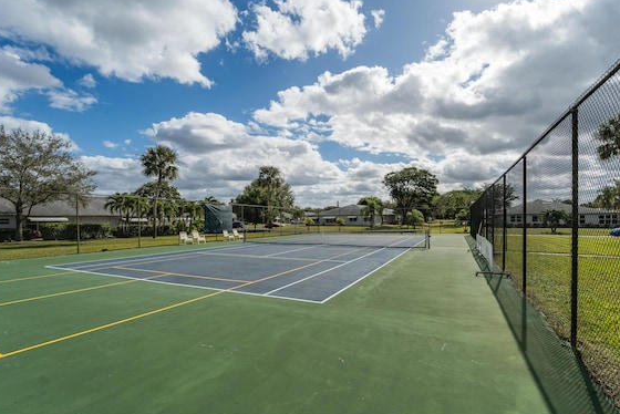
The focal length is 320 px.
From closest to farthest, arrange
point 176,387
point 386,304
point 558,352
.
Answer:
point 176,387 → point 558,352 → point 386,304

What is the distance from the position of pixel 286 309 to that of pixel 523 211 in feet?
16.4

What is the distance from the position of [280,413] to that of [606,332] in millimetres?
4745

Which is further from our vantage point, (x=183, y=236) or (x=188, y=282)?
(x=183, y=236)

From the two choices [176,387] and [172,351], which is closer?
[176,387]

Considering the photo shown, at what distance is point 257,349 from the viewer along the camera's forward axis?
3.97 m

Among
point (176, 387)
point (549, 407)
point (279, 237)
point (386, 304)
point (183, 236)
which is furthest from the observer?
point (279, 237)

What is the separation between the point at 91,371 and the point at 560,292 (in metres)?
8.40

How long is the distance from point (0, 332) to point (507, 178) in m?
11.0

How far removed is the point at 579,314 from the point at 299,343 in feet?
15.6

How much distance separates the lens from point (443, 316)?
5185mm

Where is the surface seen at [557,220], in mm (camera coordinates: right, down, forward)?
(4095, 235, 5138)

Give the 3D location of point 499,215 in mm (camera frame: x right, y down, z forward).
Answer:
(5860, 268, 9645)

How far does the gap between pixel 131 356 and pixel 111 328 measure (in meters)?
1.35

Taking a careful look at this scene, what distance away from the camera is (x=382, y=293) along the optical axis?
6771 millimetres

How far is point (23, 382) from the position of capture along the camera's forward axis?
3.30 metres

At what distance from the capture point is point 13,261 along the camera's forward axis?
1363 centimetres

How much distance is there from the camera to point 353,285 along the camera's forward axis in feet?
25.3

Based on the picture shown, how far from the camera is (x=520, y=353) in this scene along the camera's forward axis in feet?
12.1

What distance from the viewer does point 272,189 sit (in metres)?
54.0

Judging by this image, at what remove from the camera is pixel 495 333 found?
436 cm

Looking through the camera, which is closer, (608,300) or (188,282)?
(608,300)

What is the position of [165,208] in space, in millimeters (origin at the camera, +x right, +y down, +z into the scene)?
(-19866, 304, 44807)
